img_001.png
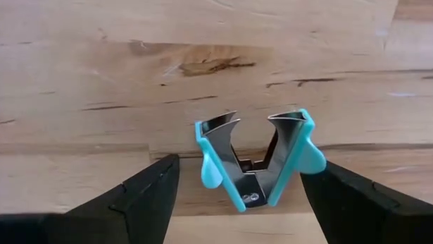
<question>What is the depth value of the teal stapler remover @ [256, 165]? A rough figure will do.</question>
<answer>Around 11cm</answer>
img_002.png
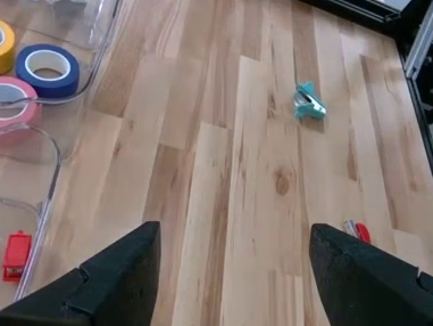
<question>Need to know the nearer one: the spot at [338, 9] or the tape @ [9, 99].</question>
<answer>The tape @ [9, 99]</answer>
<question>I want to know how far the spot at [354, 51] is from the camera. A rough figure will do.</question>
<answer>Around 67cm</answer>
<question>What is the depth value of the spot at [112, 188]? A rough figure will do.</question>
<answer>Around 37cm</answer>
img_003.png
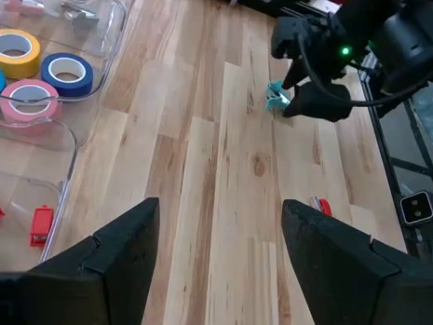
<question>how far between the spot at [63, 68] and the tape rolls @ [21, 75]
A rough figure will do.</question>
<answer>Around 5cm</answer>
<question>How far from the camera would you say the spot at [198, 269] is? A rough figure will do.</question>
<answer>Around 34cm</answer>
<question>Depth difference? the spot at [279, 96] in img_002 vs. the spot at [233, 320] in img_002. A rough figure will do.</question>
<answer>Around 19cm</answer>
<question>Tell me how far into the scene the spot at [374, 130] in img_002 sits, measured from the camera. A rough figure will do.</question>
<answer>Around 57cm</answer>
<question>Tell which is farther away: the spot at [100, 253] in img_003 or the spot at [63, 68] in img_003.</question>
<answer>The spot at [63, 68] in img_003</answer>
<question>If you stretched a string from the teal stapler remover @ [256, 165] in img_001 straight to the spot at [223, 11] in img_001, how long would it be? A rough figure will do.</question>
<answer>Around 7cm</answer>
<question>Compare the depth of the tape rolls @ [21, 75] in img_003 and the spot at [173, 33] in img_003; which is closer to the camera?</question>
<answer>The tape rolls @ [21, 75] in img_003</answer>
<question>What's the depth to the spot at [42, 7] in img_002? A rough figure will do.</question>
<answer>Around 46cm</answer>
